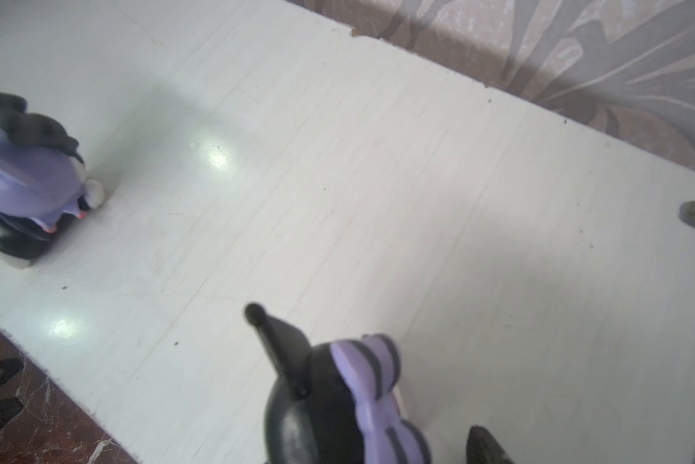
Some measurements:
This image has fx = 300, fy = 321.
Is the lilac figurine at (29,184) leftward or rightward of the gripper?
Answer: left
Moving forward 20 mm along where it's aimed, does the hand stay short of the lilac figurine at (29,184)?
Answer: yes
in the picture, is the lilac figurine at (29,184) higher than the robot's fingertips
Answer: yes
